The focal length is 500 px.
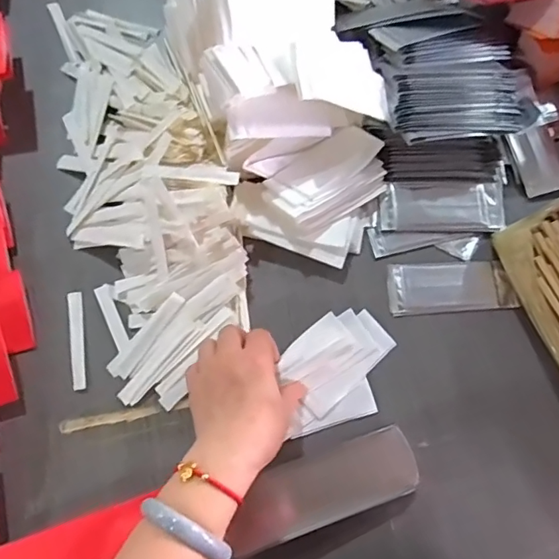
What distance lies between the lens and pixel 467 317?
0.479 meters

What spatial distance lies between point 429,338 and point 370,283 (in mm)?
75

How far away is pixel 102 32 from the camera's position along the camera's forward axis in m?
0.562

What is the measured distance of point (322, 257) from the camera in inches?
18.77

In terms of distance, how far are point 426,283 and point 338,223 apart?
102 mm

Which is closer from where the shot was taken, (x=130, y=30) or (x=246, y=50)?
(x=246, y=50)

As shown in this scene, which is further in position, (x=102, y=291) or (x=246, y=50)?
(x=102, y=291)

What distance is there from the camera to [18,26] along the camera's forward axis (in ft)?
1.864

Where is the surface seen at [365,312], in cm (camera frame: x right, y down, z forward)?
(8.1, 3.2, 47.3)

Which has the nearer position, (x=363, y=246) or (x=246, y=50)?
(x=246, y=50)

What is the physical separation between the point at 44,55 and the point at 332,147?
1.115 feet

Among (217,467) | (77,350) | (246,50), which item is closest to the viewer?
(217,467)

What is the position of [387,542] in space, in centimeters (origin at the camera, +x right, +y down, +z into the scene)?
(9.0, 22.0, 42.0)

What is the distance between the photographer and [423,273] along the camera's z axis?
0.486 m

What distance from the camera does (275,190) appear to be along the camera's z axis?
47.0 cm

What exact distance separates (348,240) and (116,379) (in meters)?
0.252

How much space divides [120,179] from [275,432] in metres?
0.278

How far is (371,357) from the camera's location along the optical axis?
0.462 metres

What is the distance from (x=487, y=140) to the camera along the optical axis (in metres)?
0.479

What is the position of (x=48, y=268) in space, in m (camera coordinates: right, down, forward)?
(-0.225, -0.011, 0.490)

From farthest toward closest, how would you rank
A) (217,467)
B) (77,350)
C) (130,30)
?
(130,30) → (77,350) → (217,467)

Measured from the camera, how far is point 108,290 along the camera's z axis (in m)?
0.480

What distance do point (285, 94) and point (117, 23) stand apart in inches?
10.10
